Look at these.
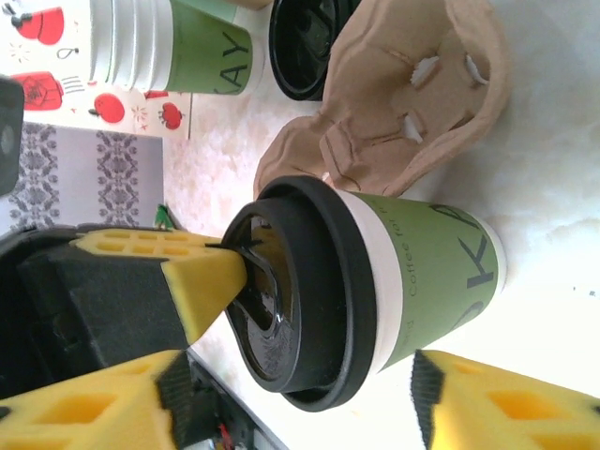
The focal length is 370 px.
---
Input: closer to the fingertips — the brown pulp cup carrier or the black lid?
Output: black lid
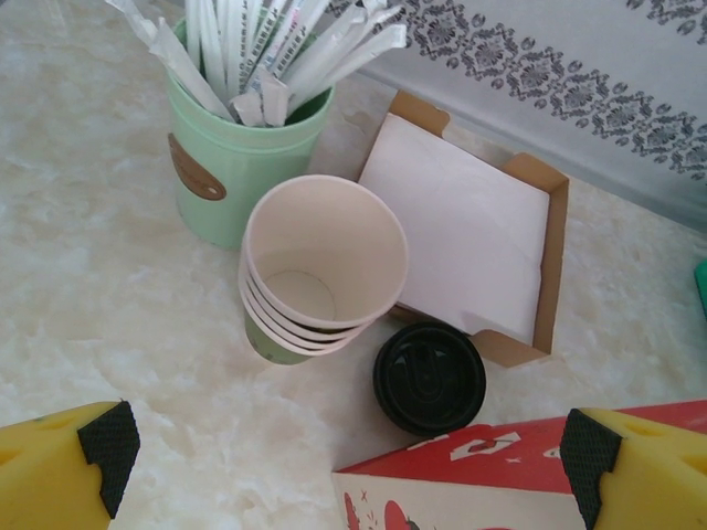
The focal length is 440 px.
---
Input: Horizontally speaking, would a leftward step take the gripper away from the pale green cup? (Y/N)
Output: N
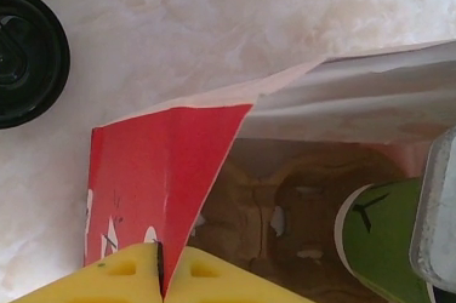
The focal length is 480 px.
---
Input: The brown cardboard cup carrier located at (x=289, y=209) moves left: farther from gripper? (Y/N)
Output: N
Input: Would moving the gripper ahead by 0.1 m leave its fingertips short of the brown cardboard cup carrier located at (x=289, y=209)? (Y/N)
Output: Y
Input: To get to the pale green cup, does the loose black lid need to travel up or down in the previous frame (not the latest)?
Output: up
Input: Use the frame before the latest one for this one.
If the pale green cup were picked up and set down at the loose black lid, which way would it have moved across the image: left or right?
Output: right
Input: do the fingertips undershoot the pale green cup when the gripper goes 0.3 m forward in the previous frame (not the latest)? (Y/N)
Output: N
